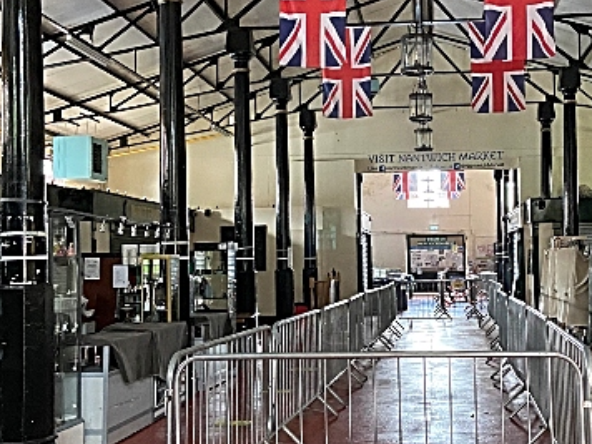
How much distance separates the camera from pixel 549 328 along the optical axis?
24.5ft

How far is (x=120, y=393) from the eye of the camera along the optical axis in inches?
373

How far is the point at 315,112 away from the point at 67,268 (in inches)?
826

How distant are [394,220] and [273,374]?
1502 inches

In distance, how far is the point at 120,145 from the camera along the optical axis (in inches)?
1240

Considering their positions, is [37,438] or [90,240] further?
[90,240]

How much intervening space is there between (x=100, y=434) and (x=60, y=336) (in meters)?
1.07

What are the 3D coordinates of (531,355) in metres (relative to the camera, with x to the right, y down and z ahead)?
(1.35, 0.76, 5.21)

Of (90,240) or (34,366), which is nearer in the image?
(34,366)

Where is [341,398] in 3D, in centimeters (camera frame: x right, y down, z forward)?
(60, 230, 1205)

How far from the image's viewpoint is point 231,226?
2811cm

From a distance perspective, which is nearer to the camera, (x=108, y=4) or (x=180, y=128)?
(x=180, y=128)

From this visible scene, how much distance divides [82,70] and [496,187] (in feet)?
77.2

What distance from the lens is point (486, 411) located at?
35.0 feet

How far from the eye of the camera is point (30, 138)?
8.13 meters

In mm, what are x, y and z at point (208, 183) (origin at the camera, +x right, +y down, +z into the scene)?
(-3015, -1324, 32650)

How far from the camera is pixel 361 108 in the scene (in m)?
15.6

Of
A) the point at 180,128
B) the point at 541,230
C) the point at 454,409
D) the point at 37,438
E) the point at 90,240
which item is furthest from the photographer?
the point at 541,230

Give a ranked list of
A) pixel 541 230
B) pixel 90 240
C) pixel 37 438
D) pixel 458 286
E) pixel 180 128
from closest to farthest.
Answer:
1. pixel 37 438
2. pixel 180 128
3. pixel 90 240
4. pixel 541 230
5. pixel 458 286

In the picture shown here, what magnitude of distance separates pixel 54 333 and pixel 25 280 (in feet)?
1.84

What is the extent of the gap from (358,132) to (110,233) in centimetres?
1645

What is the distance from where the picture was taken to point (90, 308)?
1254 centimetres

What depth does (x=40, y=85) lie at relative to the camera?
27.6ft
